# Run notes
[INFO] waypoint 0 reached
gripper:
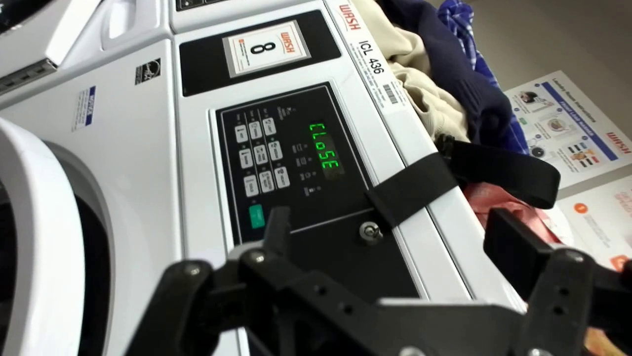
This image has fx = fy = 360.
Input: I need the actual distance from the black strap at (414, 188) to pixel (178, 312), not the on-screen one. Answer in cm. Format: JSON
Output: {"value_cm": 26.6}
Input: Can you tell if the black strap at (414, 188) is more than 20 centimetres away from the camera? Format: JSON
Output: {"value": true}
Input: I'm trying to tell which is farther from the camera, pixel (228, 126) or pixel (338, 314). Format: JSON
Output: {"value": "pixel (228, 126)"}
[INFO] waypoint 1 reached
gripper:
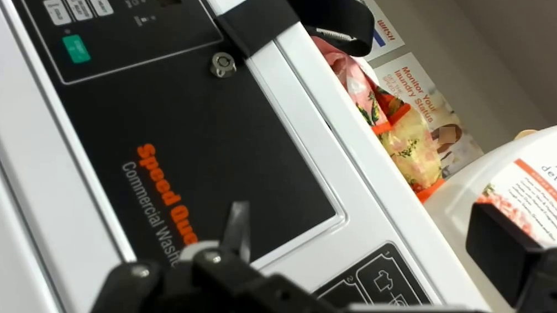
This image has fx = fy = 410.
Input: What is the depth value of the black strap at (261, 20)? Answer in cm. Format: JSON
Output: {"value_cm": 34.5}
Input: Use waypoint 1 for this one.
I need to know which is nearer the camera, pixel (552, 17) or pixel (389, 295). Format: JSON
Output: {"value": "pixel (389, 295)"}
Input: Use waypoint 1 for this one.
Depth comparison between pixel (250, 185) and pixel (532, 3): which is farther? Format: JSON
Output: {"value": "pixel (532, 3)"}
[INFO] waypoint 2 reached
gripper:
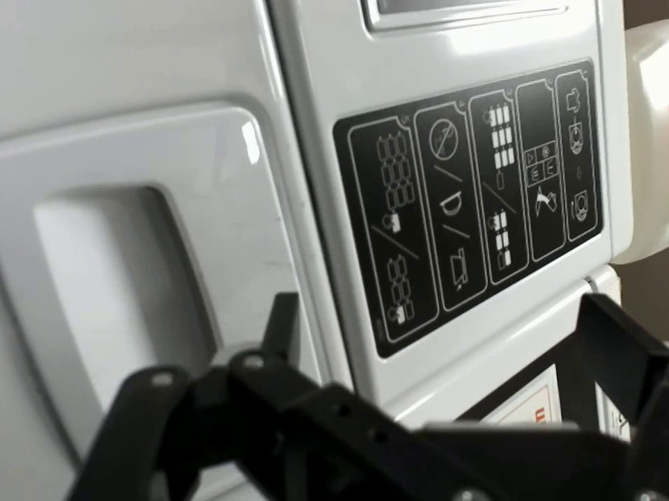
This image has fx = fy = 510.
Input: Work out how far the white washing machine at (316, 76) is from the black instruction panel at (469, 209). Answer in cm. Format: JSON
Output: {"value_cm": 10.8}
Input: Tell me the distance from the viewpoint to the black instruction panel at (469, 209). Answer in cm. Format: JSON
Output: {"value_cm": 26.0}
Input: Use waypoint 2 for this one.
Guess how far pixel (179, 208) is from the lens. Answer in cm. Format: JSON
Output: {"value_cm": 18.1}
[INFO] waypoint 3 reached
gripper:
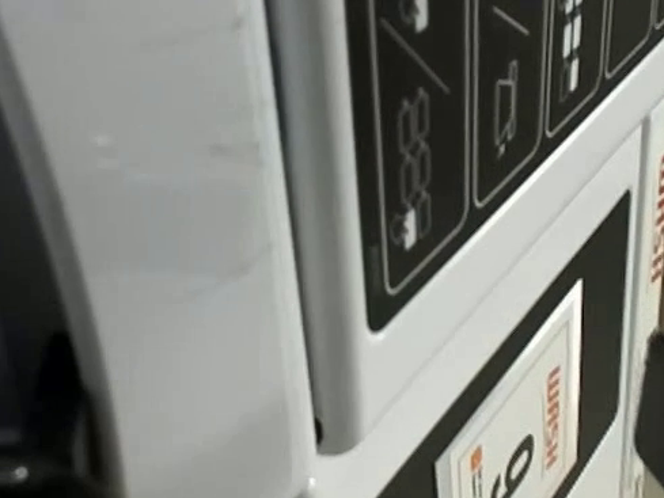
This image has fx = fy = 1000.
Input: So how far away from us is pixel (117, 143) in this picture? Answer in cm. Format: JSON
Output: {"value_cm": 13.3}
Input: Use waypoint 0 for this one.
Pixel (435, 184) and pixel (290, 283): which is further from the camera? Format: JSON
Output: {"value": "pixel (435, 184)"}
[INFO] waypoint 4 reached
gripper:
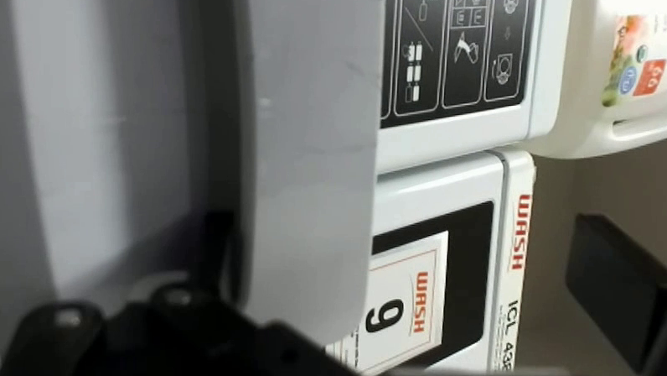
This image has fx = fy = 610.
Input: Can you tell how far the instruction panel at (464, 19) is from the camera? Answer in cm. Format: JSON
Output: {"value_cm": 35.2}
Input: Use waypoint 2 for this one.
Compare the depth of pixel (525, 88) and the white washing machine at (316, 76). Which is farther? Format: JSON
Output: {"value": "pixel (525, 88)"}
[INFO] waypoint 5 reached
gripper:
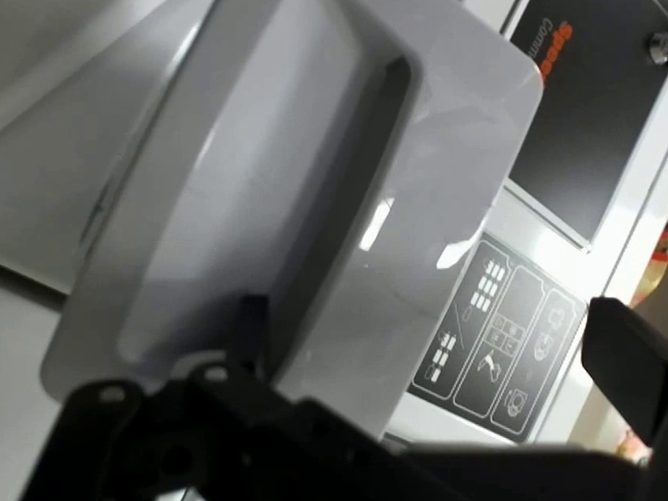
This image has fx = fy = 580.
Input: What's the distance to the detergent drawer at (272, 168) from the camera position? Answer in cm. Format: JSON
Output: {"value_cm": 14.7}
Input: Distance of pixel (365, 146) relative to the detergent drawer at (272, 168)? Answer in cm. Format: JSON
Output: {"value_cm": 2.8}
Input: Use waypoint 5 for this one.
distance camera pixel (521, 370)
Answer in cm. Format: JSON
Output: {"value_cm": 40.5}
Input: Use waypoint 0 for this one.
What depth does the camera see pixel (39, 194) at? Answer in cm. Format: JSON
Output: {"value_cm": 31.0}
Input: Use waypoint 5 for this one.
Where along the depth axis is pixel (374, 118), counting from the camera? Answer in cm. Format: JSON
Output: {"value_cm": 15.8}
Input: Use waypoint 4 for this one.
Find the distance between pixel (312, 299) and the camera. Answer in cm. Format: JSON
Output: {"value_cm": 16.6}
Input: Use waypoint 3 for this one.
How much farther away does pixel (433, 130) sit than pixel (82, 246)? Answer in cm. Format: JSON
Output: {"value_cm": 7.1}
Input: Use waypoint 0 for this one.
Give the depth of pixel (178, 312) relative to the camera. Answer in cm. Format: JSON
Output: {"value_cm": 9.0}
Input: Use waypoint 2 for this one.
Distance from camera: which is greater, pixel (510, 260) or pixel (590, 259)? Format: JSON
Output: {"value": "pixel (590, 259)"}
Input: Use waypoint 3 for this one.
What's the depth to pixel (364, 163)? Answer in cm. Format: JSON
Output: {"value_cm": 18.2}
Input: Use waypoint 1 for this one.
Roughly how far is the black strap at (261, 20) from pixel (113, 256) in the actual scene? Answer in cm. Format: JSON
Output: {"value_cm": 22.0}
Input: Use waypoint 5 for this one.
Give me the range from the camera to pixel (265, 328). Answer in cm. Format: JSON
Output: {"value_cm": 14.2}
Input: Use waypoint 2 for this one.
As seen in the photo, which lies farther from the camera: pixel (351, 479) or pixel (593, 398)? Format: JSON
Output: {"value": "pixel (593, 398)"}
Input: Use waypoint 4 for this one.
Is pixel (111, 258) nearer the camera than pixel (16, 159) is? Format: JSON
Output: {"value": false}
